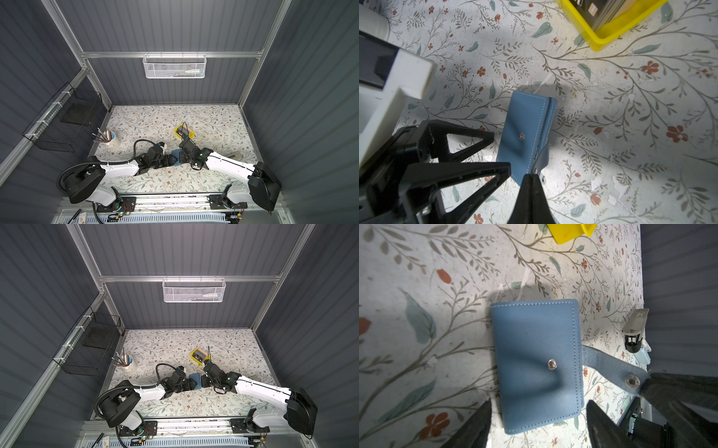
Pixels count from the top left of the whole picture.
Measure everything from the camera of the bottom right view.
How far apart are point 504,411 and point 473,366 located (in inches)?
1.56

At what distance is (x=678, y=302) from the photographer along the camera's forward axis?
434 mm

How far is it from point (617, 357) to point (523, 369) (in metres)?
0.277

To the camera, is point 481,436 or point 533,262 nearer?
point 481,436

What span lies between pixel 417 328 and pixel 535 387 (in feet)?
0.285

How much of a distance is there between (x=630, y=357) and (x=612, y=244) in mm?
273

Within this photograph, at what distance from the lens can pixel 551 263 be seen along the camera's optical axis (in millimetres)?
154

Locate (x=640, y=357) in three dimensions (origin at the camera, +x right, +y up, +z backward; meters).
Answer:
(0.304, -0.059, -0.372)

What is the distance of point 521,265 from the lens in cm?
12.6

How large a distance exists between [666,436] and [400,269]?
17.94 inches

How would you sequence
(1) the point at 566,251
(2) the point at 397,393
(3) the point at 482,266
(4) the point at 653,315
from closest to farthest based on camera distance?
(2) the point at 397,393 → (3) the point at 482,266 → (1) the point at 566,251 → (4) the point at 653,315

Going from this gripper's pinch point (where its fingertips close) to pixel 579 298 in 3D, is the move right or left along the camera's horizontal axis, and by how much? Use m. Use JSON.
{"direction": "right", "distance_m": 0.064}

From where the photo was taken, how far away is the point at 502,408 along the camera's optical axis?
97 mm

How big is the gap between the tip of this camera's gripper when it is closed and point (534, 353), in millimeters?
38

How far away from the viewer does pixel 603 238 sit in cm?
25.0

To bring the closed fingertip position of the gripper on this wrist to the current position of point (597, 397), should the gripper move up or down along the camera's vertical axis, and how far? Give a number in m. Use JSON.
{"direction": "down", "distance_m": 0.053}

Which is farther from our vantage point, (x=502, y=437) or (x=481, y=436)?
(x=502, y=437)

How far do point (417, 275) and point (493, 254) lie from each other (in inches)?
2.25

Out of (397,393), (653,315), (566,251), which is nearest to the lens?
(397,393)

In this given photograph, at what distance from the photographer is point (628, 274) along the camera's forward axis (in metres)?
0.351

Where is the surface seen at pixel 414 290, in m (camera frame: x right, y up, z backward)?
(-0.075, 0.026, -0.077)

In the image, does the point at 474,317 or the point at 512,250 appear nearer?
the point at 474,317

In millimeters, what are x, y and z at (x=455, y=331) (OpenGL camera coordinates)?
(-59, 3, -90)

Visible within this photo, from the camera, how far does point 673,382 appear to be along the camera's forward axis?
7.1 centimetres

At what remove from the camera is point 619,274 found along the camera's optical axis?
0.305 meters

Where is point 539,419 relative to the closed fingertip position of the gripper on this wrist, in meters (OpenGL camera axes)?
(0.001, -0.013, -0.006)

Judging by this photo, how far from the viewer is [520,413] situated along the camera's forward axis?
98 millimetres
